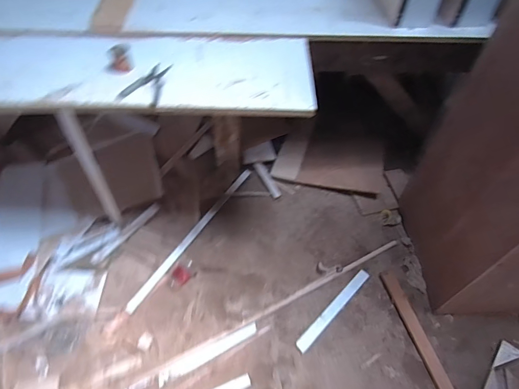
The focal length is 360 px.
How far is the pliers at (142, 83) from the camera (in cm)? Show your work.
Edge pixels: (171, 64), (154, 107)
Actual size across the view ≈ 13.8 cm
Size in the image = √((171 − 154)² + (107 − 64)²) = 46 px
Depth = focal length × actual size ÷ size in the image = 360 × 13.8 ÷ 46 = 108.0 cm
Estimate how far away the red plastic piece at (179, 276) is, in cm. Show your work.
Edge pixels: (187, 268), (175, 282)
Actual size across the view ≈ 8.1 cm
Size in the image = √((187 − 175)² + (282 − 268)²) = 18 px
Depth = focal length × actual size ÷ size in the image = 360 × 8.1 ÷ 18 = 162.0 cm
